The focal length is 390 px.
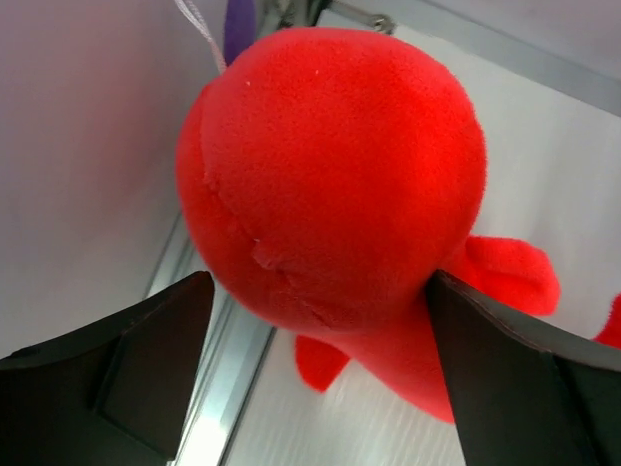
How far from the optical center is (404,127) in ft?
0.363

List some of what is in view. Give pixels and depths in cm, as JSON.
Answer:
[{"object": "metal rail", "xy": [215, 390], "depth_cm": 19.6}]

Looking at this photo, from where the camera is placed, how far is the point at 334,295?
0.372ft

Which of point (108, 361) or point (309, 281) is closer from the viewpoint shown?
point (108, 361)

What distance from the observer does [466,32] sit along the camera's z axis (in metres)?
0.218

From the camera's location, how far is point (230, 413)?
7.67 inches

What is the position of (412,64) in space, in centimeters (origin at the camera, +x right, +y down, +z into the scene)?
(3.0, -4.9, 11.3)

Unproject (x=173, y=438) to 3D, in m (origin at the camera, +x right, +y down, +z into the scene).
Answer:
(-0.039, 0.059, 0.112)

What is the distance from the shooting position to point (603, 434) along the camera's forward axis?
0.058 metres

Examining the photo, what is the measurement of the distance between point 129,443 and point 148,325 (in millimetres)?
26

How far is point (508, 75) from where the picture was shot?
0.708 ft

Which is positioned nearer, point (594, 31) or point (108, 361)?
point (108, 361)

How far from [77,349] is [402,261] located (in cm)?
8.2

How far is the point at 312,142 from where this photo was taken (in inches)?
4.31

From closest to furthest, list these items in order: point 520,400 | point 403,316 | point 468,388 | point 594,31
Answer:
point 520,400
point 468,388
point 403,316
point 594,31

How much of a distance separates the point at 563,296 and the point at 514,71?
12.7 cm

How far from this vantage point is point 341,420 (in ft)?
0.638

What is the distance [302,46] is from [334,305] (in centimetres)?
7.6
